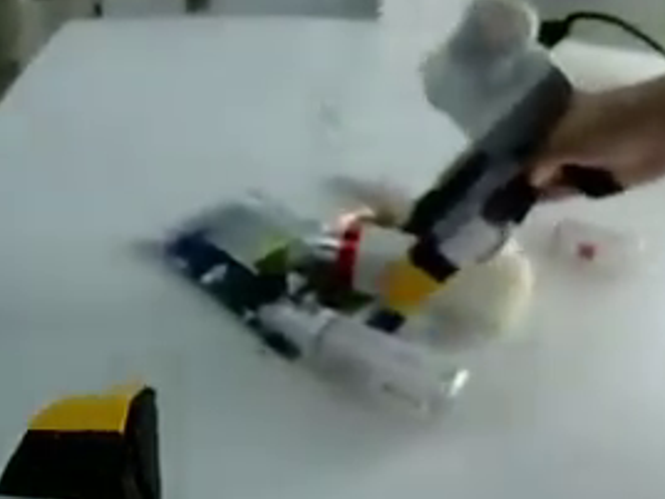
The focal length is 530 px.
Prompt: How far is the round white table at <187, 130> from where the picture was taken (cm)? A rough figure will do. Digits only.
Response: 56

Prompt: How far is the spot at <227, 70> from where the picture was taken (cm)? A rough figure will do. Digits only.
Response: 74

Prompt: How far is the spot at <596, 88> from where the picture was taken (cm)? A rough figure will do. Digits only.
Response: 90

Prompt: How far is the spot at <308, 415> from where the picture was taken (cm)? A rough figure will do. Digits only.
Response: 28

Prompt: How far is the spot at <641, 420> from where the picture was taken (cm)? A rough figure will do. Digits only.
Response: 27

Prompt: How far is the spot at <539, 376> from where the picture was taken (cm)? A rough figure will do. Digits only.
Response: 31

